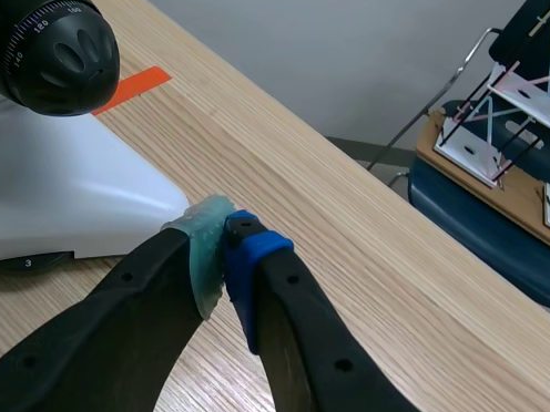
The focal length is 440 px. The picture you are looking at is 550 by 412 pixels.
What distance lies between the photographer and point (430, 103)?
1092 millimetres

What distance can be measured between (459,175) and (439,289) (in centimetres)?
66.8

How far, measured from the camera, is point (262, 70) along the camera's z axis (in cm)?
122.3

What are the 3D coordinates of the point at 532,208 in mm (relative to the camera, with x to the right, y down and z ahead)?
(570, 7, 966)

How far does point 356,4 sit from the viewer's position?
1.12 metres

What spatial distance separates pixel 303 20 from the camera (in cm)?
113.4

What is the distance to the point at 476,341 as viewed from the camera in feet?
1.07

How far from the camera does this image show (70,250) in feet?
0.78

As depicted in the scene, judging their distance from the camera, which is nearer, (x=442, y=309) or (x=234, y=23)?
(x=442, y=309)

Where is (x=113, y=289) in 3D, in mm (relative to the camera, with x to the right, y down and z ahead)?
(-32, 17, 85)

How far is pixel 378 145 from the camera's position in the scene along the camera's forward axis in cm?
149.0

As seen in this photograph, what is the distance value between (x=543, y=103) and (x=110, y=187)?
1.00 metres

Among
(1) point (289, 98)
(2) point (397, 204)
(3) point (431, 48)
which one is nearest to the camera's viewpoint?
(2) point (397, 204)

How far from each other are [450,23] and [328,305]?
1253 millimetres

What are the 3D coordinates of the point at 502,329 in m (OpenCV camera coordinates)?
(0.180, 0.098, 0.342)

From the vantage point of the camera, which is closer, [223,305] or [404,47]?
[223,305]

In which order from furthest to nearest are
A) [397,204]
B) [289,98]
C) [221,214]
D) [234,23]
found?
1. [289,98]
2. [234,23]
3. [397,204]
4. [221,214]

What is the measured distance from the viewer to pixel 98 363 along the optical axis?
0.07 m

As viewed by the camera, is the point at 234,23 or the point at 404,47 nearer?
the point at 234,23

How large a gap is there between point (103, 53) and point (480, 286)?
13.05 inches

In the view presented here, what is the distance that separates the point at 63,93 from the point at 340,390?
0.15 metres

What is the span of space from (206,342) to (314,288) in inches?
7.27

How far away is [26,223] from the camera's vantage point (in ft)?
0.69
